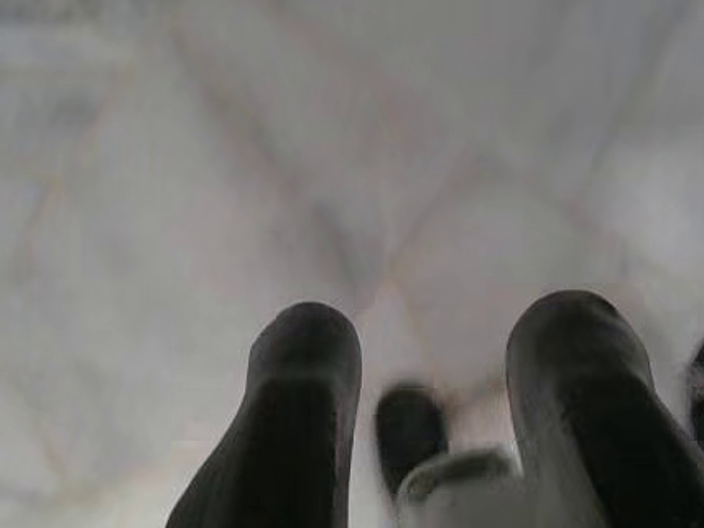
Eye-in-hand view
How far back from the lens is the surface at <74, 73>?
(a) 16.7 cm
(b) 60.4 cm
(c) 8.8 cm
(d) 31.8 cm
b
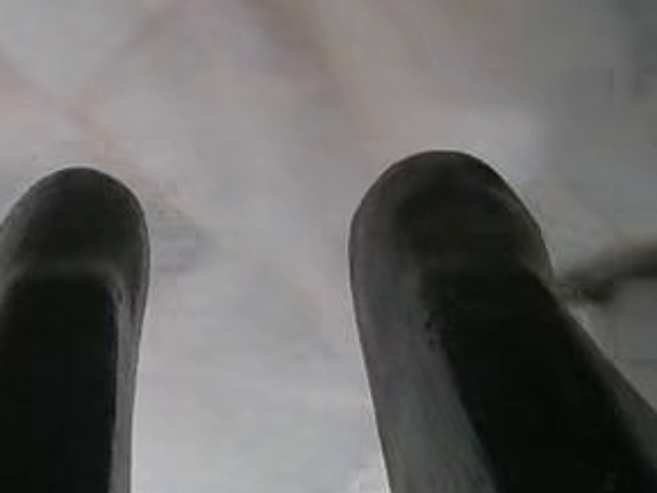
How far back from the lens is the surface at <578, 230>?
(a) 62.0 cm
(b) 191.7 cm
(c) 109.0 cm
a
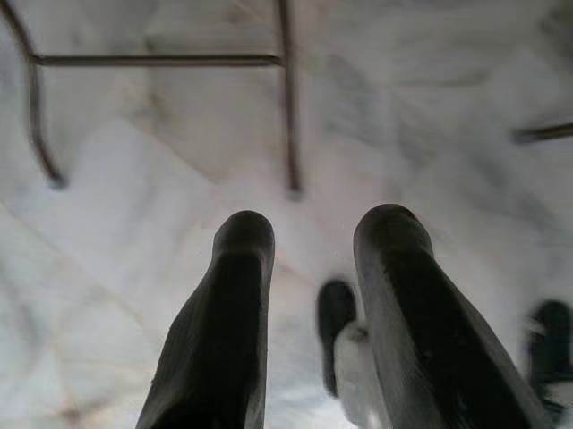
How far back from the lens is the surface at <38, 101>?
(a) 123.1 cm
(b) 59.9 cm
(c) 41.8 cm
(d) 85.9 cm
b
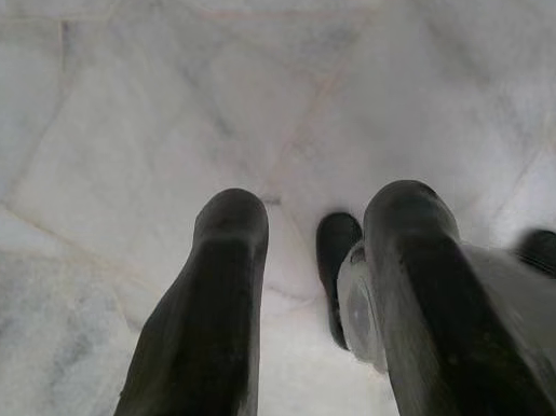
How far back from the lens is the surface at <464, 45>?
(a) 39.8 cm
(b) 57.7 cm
b
